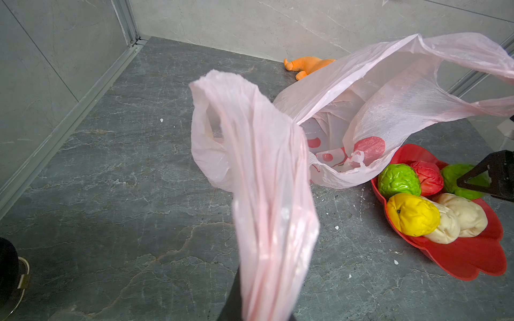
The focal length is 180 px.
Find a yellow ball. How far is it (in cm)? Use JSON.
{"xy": [415, 216], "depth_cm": 29.4}
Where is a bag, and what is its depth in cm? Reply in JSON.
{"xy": [373, 97], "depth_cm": 25.9}
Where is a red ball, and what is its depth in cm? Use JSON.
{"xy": [427, 169], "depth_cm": 37.3}
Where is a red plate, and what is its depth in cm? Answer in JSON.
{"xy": [470, 255], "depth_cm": 31.5}
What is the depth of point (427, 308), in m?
0.293
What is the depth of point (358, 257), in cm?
31.8
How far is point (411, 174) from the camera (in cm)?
34.8
